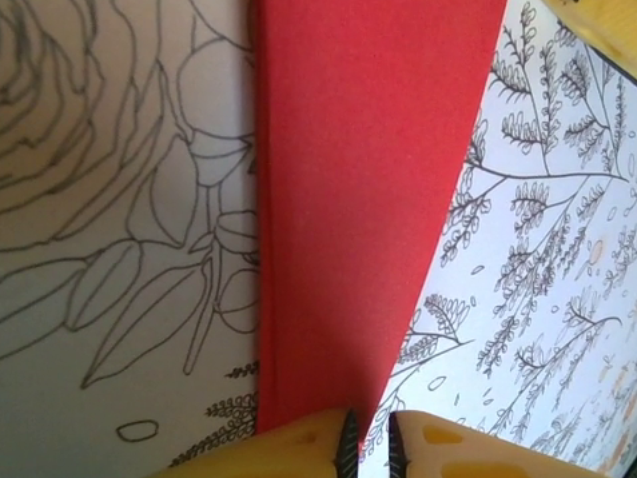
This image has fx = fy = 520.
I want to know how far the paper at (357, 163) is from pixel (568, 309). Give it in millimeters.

Approximately 121 mm.

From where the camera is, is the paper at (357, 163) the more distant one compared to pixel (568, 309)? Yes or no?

No.

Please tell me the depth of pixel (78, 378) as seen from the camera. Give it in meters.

Around 0.059 m.

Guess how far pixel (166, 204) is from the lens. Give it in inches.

Roughly 2.3 in from the viewpoint.

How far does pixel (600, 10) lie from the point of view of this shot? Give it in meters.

It's roughly 0.083 m from the lens.

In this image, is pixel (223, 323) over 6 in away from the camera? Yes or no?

No.

